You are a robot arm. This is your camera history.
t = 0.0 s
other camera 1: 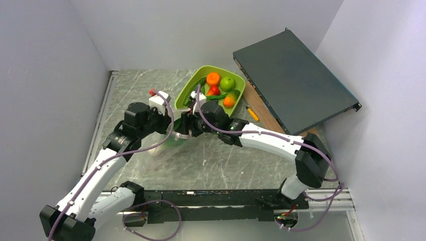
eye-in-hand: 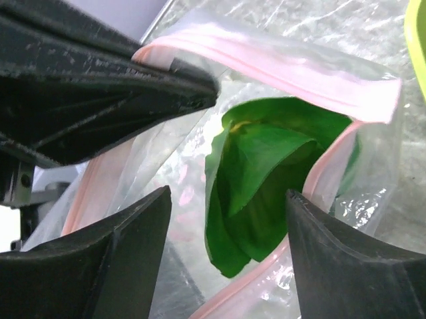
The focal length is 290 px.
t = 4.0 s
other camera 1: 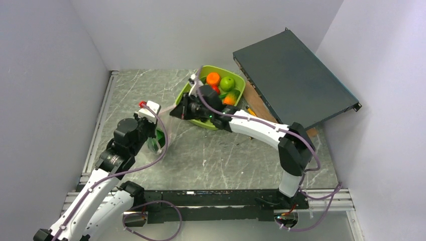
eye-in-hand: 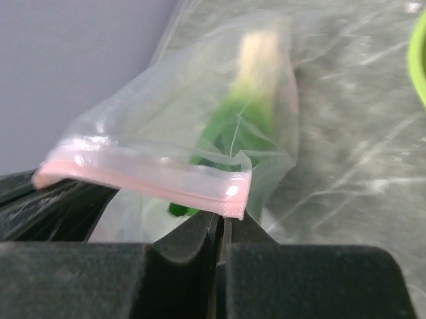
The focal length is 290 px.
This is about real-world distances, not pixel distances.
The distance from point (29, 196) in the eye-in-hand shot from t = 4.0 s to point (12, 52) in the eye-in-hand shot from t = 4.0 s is 399 millimetres.
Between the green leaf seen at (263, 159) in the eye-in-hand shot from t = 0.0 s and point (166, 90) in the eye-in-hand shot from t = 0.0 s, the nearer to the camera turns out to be point (166, 90) in the eye-in-hand shot from t = 0.0 s.
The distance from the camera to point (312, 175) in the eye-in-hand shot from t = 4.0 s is 323 millimetres.
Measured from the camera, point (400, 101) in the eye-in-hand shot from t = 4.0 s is 271 millimetres away.
